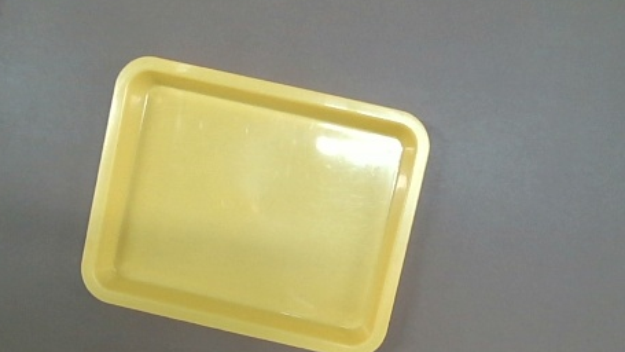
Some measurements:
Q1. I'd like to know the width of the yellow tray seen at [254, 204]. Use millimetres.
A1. approx. 331 mm

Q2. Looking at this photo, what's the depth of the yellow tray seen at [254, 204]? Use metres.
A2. approx. 0.579 m

